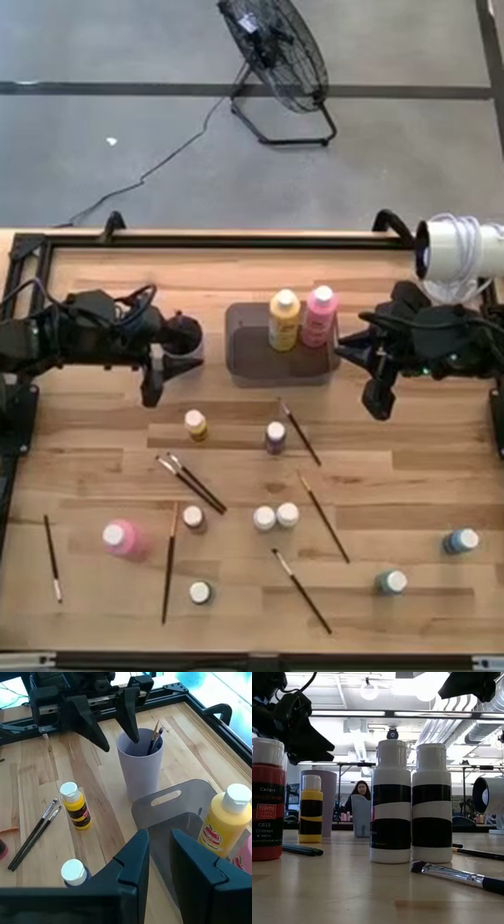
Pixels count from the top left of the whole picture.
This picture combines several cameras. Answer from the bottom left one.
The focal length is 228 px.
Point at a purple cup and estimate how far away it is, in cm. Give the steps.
Position in the image: (141, 760)
Endpoints: (121, 768), (162, 759)
Size in the image = sqrt((162 - 121)^2 + (768 - 759)^2) = 42 px
True size: about 6.8 cm
Distance from the camera = focal length * true size / size in the image = 228 * 6.8 / 42 = 36.9 cm
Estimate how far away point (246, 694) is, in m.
2.336
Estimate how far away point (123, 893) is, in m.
0.036
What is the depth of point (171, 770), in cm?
50.1
